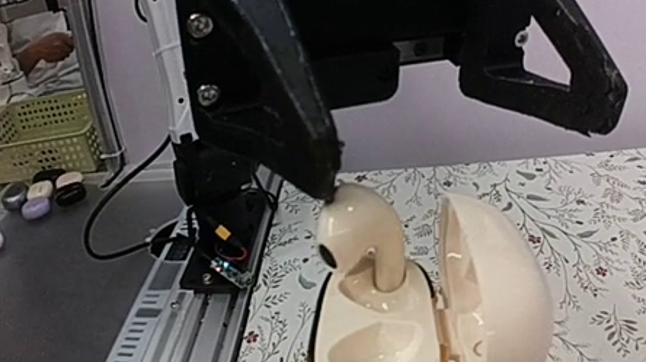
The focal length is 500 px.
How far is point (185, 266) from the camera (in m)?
0.53
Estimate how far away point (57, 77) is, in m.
1.20
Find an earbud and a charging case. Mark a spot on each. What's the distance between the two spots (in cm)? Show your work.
Earbud: pixel (360, 226), depth ≈ 9.0 cm
Charging case: pixel (383, 346), depth ≈ 7.9 cm
Offset in the image plane ≈ 2.0 cm
Depth offset = 9.0 − 7.9 = 1.1 cm
Distance = √(offset in the image plane² + depth offset²) = √(2.0² + 1.1²) = 2.3 cm
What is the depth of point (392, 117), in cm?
75.4
